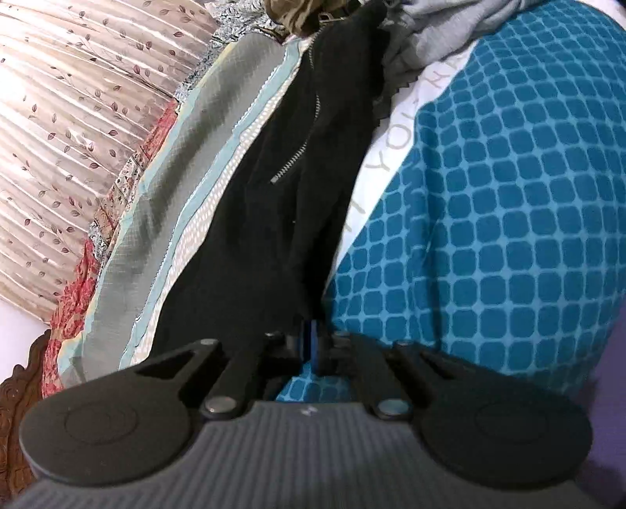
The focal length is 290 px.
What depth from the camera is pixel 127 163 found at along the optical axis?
0.947 m

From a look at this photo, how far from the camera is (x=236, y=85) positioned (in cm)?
55.0

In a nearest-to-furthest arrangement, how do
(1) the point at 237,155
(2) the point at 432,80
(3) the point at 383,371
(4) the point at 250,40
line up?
(3) the point at 383,371, (2) the point at 432,80, (1) the point at 237,155, (4) the point at 250,40

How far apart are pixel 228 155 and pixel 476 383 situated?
48.5 centimetres

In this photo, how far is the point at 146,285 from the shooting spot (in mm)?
624

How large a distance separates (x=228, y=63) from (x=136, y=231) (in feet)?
1.526

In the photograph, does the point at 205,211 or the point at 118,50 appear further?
the point at 118,50

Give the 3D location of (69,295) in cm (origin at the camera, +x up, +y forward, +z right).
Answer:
(-20.7, 103.7, -114.7)

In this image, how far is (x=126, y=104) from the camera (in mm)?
1033

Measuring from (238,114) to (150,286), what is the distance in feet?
1.401

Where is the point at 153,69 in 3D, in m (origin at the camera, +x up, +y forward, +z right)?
(0.835, 1.007, -0.714)

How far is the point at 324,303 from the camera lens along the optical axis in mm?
163

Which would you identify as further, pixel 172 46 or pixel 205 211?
pixel 172 46

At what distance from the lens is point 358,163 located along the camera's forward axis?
185 mm

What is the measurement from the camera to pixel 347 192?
0.600 feet

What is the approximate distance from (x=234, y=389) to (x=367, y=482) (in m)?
0.038

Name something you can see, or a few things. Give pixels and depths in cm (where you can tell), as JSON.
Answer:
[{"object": "leaf-print curtain", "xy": [78, 117], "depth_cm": 93.2}, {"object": "metal zipper", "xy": [297, 152]}, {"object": "pants", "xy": [273, 203]}, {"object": "blue checked sheet", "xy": [488, 215]}]

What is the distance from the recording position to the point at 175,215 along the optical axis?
0.608 meters
